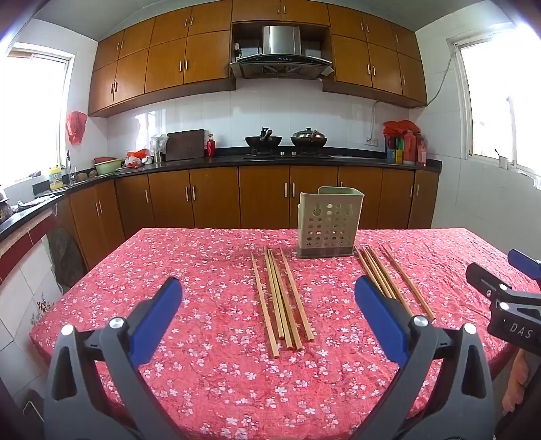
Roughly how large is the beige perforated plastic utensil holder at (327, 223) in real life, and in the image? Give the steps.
Physical size ≈ 15.0 cm
Edges: (329, 257), (331, 186)
Size in pixels = √((331 − 329)² + (257 − 186)²) = 71 px
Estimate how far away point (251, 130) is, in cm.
181.8
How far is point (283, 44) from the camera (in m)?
1.283
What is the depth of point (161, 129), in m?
1.760
